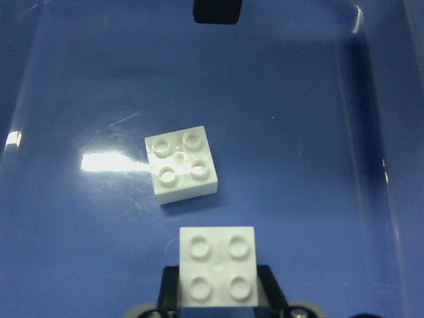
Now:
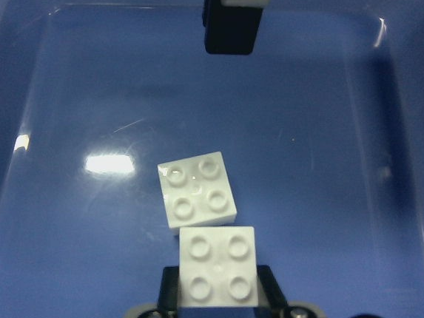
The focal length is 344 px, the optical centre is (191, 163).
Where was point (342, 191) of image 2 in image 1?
[319, 165]
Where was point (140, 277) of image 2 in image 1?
[127, 244]
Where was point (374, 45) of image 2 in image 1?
[353, 31]
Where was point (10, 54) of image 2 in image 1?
[7, 38]
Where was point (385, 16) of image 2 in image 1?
[360, 4]
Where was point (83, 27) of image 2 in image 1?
[77, 15]
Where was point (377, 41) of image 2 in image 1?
[355, 27]
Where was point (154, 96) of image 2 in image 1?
[143, 78]
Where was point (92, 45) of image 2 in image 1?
[86, 31]
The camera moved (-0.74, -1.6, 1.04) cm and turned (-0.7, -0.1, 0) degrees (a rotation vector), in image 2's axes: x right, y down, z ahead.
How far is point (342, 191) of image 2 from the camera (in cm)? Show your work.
Same point in image 1: (319, 165)
Lens distortion: small
With the camera's turn undone = (319, 165) rotated by (0.7, 0.1, 0) degrees = (320, 161)
Parallax in y = 161 - 191 = -30 px
Pixels from centre = 161 - 163 = -2 px
Depth = (focal length · move down - pixels from centre · move ahead) / parallax = (344 · (-1.6) - (-2) · 1.04) / (-30) = (-550.4 - (-2.08)) / (-30) = -548.32 / (-30) = 18.3 cm
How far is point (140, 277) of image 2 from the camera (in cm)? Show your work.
Same point in image 1: (127, 244)
Lens distortion: small
With the camera's turn undone = (127, 244) rotated by (0.7, 0.1, 0) degrees = (128, 240)
Parallax in y = 240 - 277 = -37 px
Pixels from centre = 240 - 163 = 77 px
Depth = (focal length · move down - pixels from centre · move ahead) / parallax = (344 · (-1.6) - 77 · 1.04) / (-37) = (-550.4 - 80.08) / (-37) = -630.48 / (-37) = 17.0 cm
